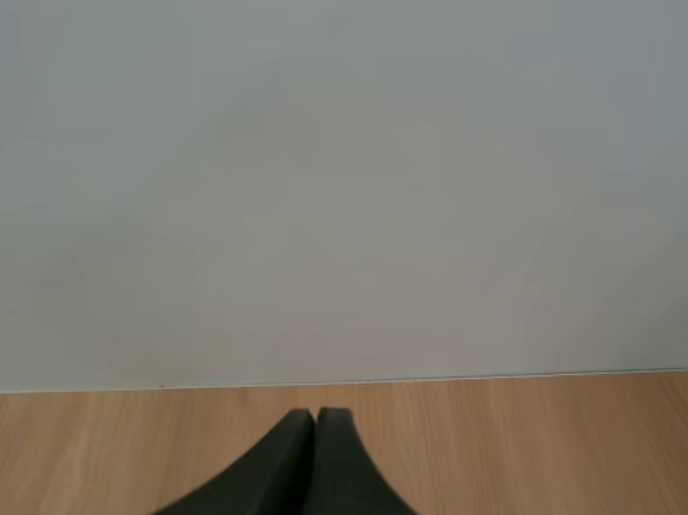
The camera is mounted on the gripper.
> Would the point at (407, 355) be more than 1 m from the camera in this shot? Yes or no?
No.
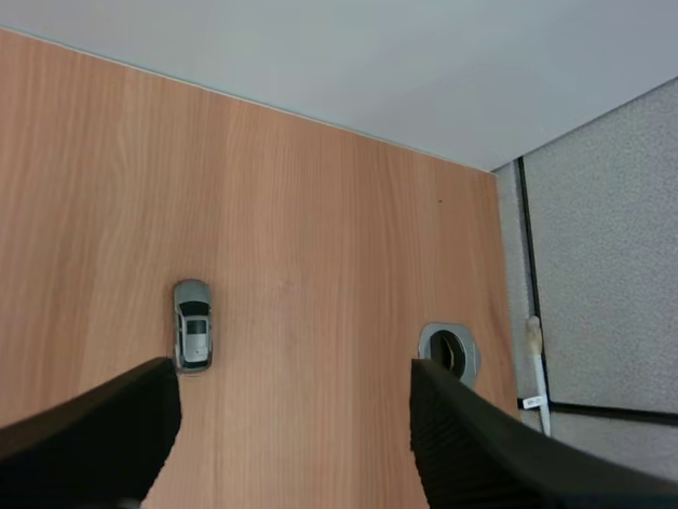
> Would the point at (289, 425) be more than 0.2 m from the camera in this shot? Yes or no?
Yes.
